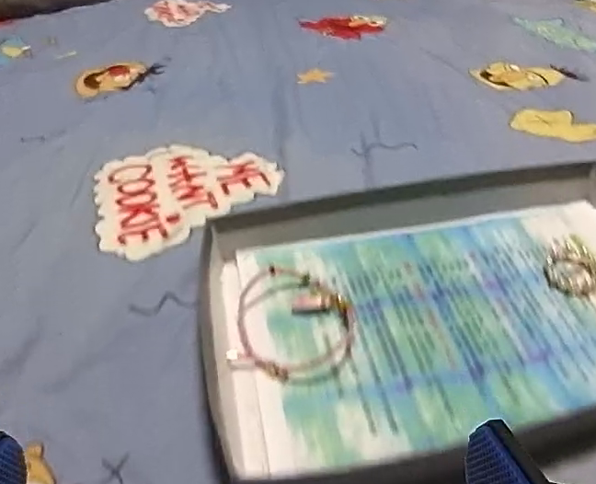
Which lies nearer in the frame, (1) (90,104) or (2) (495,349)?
(2) (495,349)

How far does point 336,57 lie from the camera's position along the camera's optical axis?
2.217 feet

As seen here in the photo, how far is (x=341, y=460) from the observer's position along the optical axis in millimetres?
245

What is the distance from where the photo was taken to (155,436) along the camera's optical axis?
10.20 inches

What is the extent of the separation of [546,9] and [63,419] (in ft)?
3.20

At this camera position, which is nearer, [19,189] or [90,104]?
[19,189]

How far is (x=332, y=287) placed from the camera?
1.117ft

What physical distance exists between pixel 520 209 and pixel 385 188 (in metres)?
0.11

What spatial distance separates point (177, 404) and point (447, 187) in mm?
223

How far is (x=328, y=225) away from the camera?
1.214ft

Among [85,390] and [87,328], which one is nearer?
[85,390]

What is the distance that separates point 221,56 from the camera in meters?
0.70

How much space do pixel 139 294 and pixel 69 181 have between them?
0.17 metres

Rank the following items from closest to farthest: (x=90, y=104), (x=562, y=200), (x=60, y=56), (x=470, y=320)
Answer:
1. (x=470, y=320)
2. (x=562, y=200)
3. (x=90, y=104)
4. (x=60, y=56)

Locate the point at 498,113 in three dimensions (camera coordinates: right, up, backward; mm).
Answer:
(200, 129, -531)

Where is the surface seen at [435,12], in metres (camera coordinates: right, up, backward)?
(0.227, 0.372, -0.850)

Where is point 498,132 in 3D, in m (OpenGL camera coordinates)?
(0.186, 0.101, -0.495)

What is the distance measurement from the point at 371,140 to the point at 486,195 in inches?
5.62

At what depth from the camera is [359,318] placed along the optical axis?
319 mm

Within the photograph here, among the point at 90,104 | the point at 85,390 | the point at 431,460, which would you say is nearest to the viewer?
the point at 431,460

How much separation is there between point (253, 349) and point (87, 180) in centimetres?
24.2

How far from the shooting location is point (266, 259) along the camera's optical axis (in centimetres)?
36.3

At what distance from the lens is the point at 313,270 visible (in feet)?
1.17
